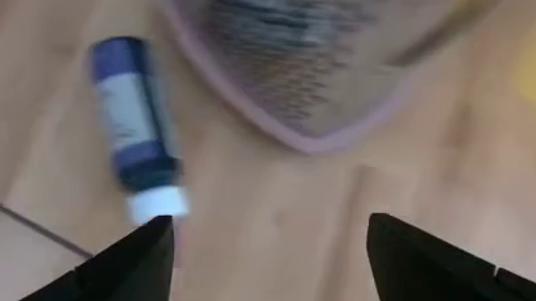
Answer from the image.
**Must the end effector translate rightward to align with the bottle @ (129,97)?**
no

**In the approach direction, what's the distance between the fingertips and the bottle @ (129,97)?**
around 4.6 inches

